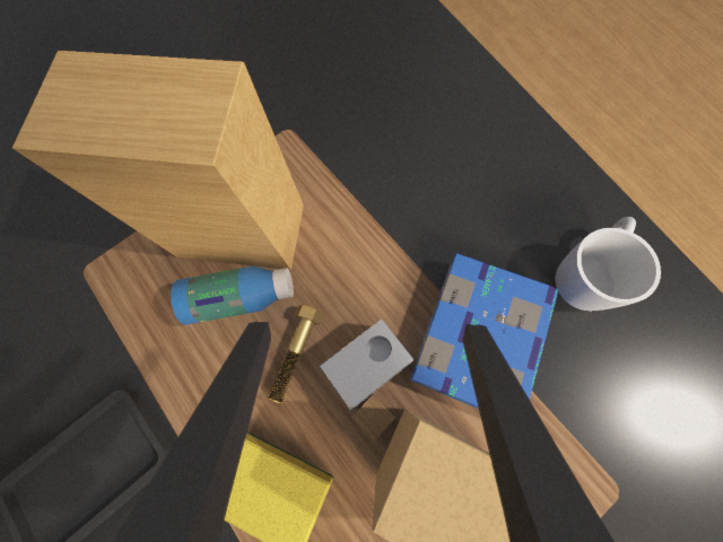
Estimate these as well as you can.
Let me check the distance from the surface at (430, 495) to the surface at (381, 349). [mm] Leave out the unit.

160

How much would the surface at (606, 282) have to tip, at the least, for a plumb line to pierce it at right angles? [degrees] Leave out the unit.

1

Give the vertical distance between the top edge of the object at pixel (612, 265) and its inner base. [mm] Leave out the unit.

56

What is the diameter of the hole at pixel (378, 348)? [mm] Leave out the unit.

23

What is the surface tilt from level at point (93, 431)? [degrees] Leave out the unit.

1

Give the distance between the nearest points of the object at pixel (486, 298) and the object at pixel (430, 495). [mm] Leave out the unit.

26

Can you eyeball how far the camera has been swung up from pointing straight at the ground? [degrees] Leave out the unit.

18

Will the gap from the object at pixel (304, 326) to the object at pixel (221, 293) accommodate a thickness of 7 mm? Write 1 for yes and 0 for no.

1

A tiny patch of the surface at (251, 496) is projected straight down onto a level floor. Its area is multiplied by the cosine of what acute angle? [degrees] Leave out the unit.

0

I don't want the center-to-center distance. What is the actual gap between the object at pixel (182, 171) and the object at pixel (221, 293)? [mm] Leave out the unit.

6

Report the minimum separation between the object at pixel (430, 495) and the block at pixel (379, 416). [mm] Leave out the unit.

6

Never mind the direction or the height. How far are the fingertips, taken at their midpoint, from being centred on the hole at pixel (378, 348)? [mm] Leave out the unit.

19

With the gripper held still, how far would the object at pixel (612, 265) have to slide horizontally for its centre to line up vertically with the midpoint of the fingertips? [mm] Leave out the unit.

234

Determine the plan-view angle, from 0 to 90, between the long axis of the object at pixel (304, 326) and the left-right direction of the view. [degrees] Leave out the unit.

70

